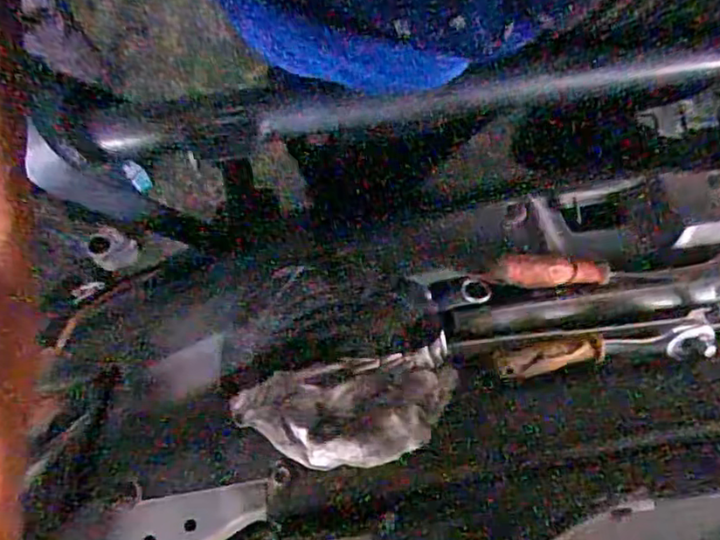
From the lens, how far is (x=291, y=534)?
0.435 metres

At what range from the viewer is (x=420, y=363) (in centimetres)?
51.1

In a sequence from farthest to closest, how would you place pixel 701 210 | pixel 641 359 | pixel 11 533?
pixel 701 210 > pixel 641 359 > pixel 11 533

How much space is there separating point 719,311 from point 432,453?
0.903 ft

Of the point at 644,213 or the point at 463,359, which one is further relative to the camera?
the point at 644,213

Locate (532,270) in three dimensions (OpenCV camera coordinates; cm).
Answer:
(14.9, 0.0, 53.4)

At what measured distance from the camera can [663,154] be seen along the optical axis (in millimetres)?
592

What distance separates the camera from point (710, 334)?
0.508 meters

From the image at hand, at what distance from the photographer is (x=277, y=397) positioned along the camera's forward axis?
50.5cm

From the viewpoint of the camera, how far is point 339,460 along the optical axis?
1.477ft

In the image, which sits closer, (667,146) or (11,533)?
(11,533)

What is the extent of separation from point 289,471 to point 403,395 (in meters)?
0.105

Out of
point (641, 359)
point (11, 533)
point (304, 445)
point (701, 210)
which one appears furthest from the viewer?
point (701, 210)

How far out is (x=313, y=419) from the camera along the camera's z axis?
1.522 feet

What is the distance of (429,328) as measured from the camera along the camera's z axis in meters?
0.527

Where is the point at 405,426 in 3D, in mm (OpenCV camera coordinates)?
(34, 118, 466)

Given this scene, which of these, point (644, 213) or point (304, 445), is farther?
point (644, 213)

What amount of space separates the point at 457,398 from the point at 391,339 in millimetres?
74

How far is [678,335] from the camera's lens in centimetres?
51.0

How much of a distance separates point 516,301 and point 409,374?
117 millimetres

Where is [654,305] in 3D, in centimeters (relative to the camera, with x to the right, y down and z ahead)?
(25.5, 3.1, 53.6)

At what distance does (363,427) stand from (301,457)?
50 millimetres

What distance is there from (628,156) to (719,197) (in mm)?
91
